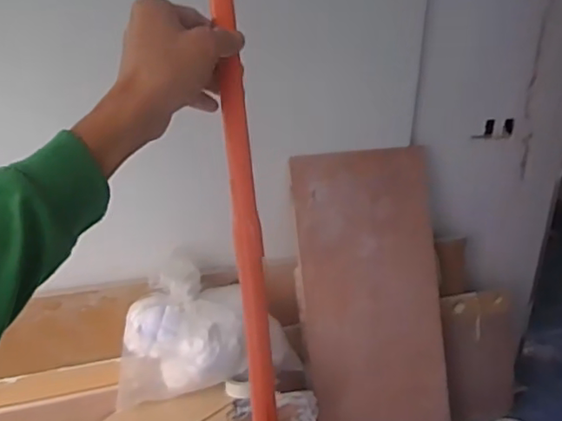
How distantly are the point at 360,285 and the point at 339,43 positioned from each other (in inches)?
33.35

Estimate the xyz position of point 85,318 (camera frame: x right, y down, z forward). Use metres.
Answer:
(-0.630, 0.348, 1.842)

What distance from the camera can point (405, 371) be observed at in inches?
86.86

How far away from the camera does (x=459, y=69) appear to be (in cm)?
249.2

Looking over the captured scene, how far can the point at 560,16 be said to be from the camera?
245.0cm

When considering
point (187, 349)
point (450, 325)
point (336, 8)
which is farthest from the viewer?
point (450, 325)

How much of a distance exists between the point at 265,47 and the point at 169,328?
39.12 inches

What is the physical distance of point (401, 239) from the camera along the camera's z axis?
2.23m

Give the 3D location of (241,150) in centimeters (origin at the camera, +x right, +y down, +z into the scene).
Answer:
(-3.3, -4.7, 48.5)

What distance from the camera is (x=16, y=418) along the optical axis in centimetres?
173.3

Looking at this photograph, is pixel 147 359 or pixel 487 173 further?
pixel 487 173

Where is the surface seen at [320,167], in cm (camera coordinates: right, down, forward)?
(13.2, -14.0, 207.4)

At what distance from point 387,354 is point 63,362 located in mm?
1153

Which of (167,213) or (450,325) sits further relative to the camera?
(450,325)

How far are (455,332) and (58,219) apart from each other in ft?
7.56

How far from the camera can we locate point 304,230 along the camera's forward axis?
206.6 cm

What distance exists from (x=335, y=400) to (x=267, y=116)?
3.422ft

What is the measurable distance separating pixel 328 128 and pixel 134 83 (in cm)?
184.5

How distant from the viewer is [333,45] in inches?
82.88

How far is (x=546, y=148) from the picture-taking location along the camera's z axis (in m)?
2.61

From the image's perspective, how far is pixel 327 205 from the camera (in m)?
2.10

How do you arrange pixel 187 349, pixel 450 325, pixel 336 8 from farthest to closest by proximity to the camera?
pixel 450 325, pixel 336 8, pixel 187 349

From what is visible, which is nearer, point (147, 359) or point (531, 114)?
point (147, 359)
